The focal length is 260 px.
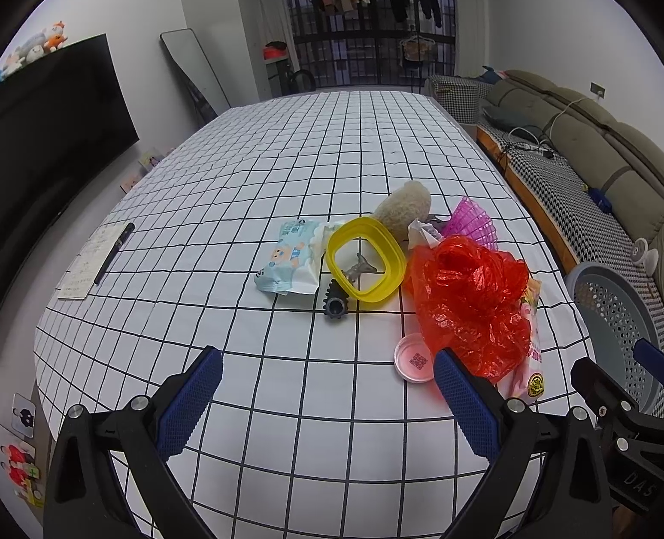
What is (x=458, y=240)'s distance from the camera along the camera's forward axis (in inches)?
6.34

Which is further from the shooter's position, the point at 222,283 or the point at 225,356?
the point at 222,283

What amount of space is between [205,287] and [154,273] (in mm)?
100

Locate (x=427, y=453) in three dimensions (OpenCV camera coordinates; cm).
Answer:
(6.8, 13.0, 14.4)

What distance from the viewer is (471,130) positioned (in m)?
1.268

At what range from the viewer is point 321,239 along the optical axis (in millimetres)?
254

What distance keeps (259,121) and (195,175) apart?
32.8 cm

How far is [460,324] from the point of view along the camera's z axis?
152 millimetres

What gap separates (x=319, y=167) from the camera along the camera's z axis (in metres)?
0.418

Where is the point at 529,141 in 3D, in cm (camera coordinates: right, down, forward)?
(120.9, -78.9, 112.6)

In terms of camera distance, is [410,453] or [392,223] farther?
[392,223]

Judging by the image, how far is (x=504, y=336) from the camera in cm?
14.7

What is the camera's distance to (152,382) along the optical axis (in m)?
0.194

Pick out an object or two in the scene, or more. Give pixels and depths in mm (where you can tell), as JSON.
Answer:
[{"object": "pink lid", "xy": [414, 359], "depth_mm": 194}, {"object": "black roller", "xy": [337, 303], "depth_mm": 225}, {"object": "checked desk", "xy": [328, 160], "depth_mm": 432}, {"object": "wipes packet", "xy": [288, 263], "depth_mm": 233}, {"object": "crumpled red bag", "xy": [470, 301], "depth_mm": 154}, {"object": "yellow ring", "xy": [365, 258]}]

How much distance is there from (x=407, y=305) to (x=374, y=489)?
0.157 meters

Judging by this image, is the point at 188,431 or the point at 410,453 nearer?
the point at 188,431

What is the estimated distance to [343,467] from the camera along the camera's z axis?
0.145 meters

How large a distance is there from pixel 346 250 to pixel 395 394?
156mm
